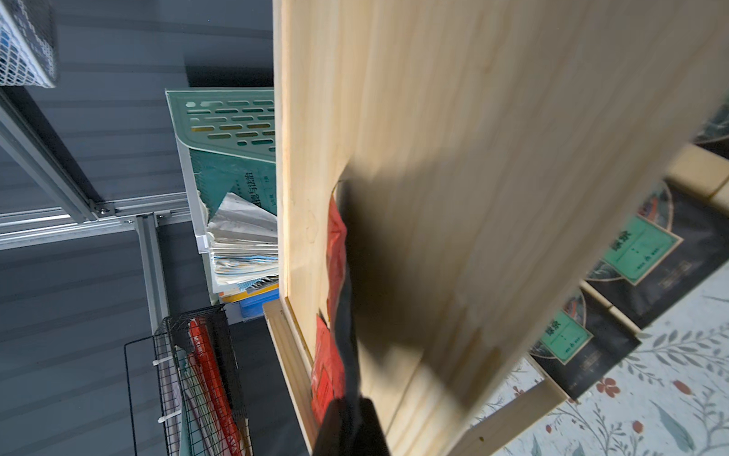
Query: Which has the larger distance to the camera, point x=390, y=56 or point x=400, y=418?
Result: point x=400, y=418
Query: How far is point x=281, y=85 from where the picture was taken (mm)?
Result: 179 mm
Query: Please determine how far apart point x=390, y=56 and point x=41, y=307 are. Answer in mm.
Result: 728 mm
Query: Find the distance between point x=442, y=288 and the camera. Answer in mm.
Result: 84 mm
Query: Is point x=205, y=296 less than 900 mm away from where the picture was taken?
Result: yes
